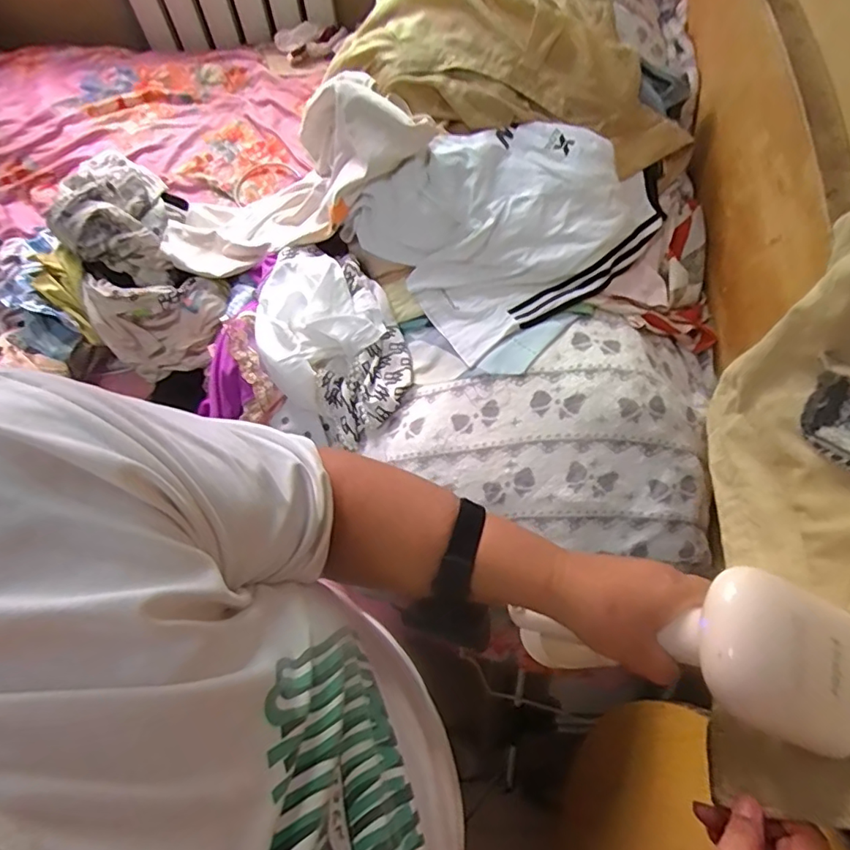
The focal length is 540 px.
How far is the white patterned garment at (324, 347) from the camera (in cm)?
87.5
